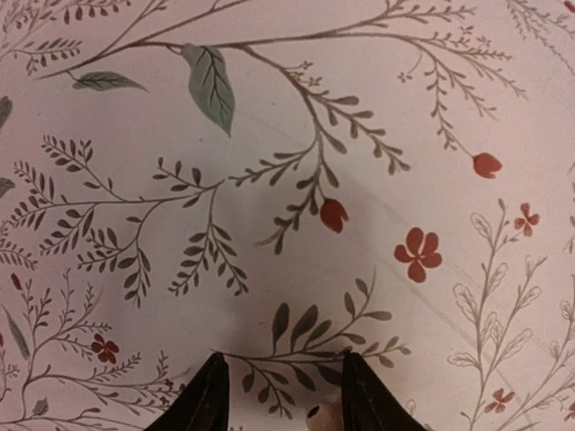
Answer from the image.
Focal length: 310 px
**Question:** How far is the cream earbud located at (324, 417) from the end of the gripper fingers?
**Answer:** The fingertips are 29mm from the cream earbud located at (324, 417).

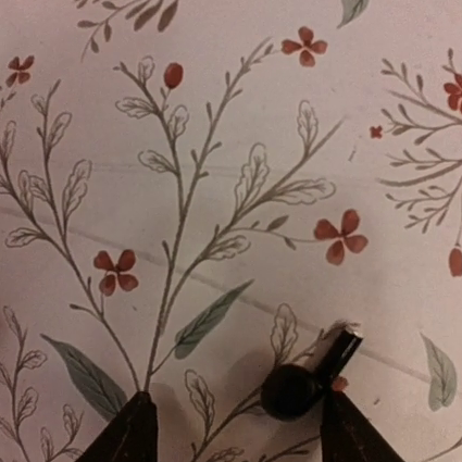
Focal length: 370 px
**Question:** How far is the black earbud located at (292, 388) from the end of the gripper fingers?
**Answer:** The fingertips are 16mm from the black earbud located at (292, 388).

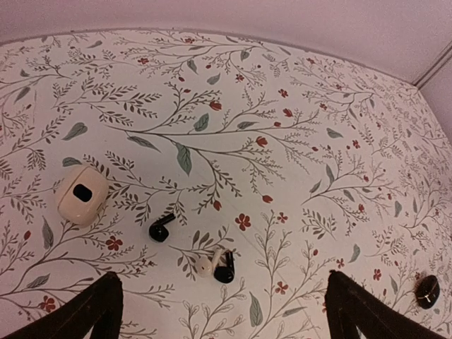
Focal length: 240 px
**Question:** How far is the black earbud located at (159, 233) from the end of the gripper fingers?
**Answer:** The fingertips are 126mm from the black earbud located at (159, 233).

